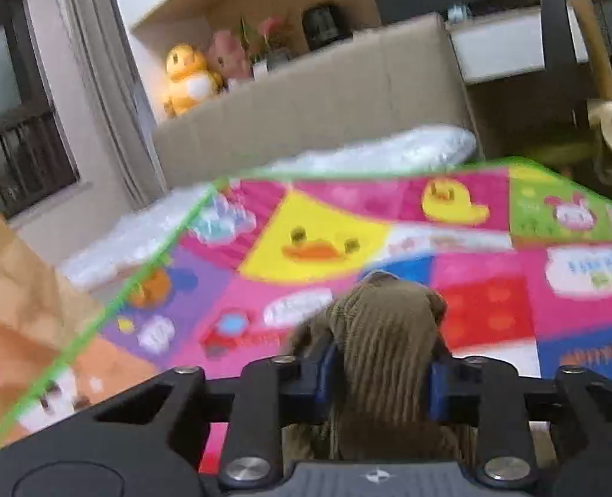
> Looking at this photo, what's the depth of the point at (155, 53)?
About 199.3 centimetres.
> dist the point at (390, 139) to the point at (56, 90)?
About 217.1 centimetres.
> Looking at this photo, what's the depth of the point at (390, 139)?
About 119.1 centimetres.
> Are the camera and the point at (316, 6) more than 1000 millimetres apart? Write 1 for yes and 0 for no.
1
